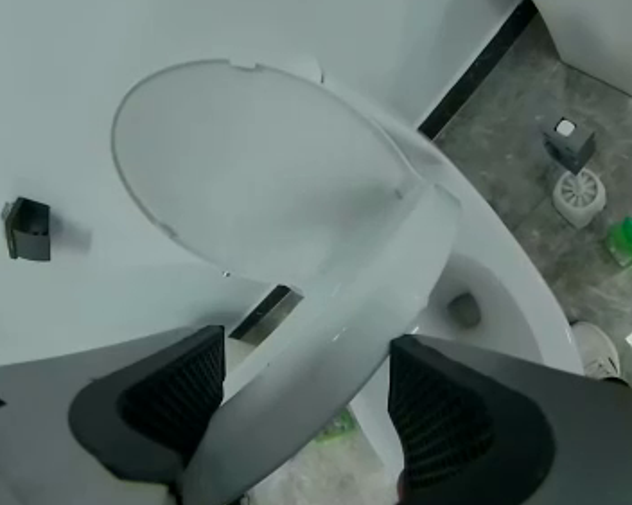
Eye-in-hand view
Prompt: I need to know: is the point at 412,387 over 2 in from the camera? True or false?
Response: true

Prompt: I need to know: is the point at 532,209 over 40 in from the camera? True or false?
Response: false

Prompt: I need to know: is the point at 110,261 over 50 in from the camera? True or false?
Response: false

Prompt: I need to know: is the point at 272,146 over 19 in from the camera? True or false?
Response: false

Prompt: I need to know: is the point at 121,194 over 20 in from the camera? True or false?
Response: true

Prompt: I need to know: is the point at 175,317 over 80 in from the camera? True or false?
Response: false

